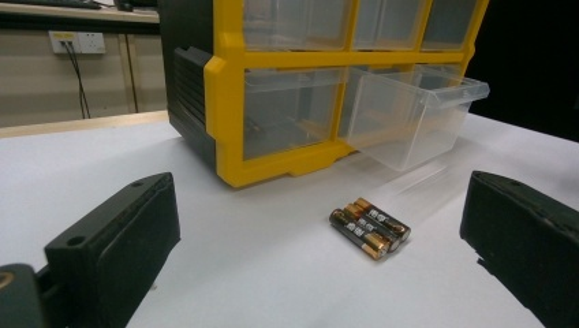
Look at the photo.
1. Would the surface at 290,204 be more than 20 centimetres from the camera in this shot?
Yes.
2. Would the surface at 93,153 be more than 10 centimetres from the camera in this shot?
Yes.
3. Would the batteries at 369,227 be more than 10 centimetres from the camera in this shot?
Yes.
4. Would the surface at 486,107 be more than 42 centimetres from the camera in this shot?
Yes.
5. Would the surface at 505,99 be more than 35 centimetres from the camera in this shot?
Yes.
6. Would the surface at 171,140 be more than 27 centimetres from the camera in this shot?
Yes.
7. I'm checking: the surface at 38,220 further than 10 centimetres from the camera?
Yes.
8. I want to know how far the surface at 124,306 is from the camera. In centimeters, please.
6.3
